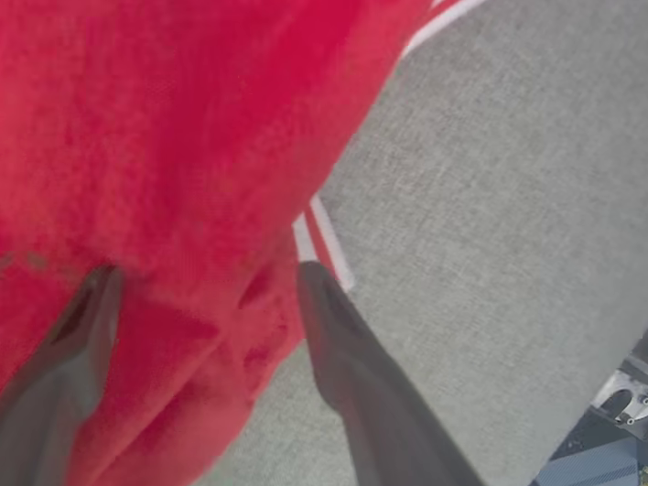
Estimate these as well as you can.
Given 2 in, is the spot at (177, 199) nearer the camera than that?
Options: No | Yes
No

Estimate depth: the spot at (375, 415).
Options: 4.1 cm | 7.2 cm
7.2 cm

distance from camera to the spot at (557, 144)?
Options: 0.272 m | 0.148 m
0.148 m

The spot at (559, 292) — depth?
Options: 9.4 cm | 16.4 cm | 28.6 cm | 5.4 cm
16.4 cm

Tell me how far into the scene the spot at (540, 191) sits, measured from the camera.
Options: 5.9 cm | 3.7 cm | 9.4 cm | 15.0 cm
15.0 cm

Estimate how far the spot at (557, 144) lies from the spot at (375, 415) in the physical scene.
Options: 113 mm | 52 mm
113 mm

